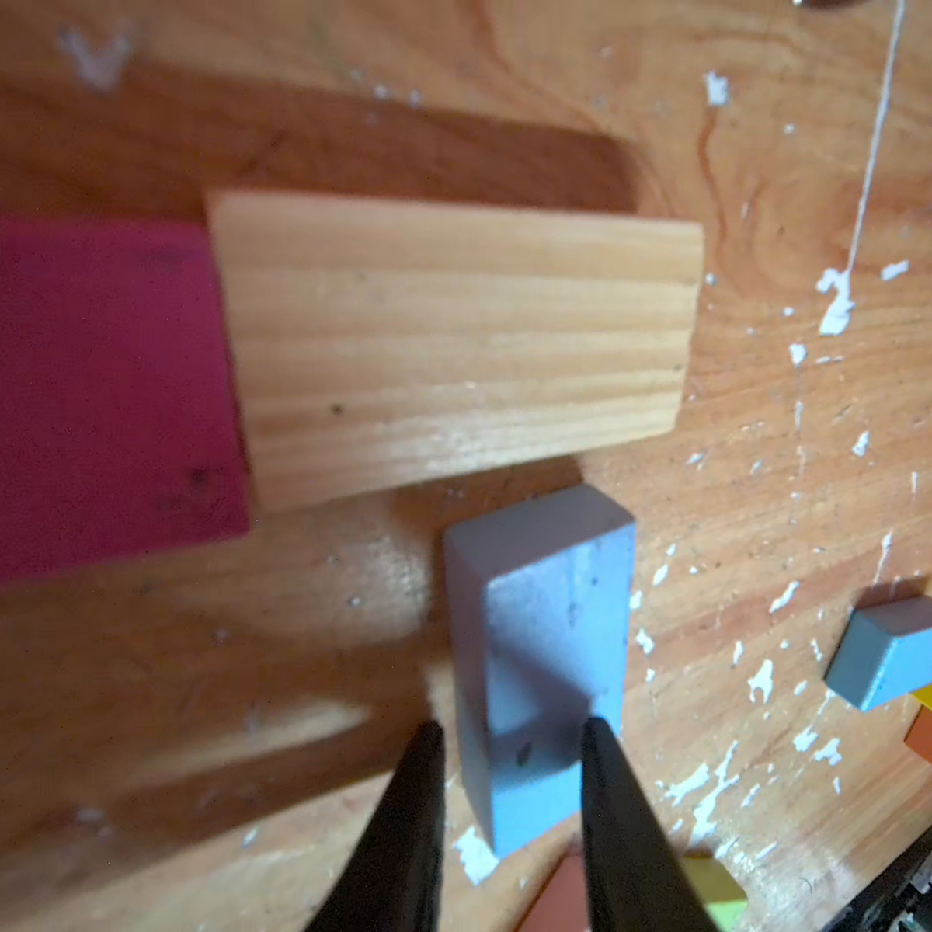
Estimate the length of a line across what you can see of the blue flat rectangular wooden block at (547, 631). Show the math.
Real span ≈ 6.0 cm
Edges: (535, 497), (564, 819)
Span in pixels = sqrt((564 - 535)^2 + (819 - 497)^2) = 323 px
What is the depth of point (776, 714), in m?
0.17
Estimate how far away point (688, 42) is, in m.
0.07
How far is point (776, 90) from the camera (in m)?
0.09
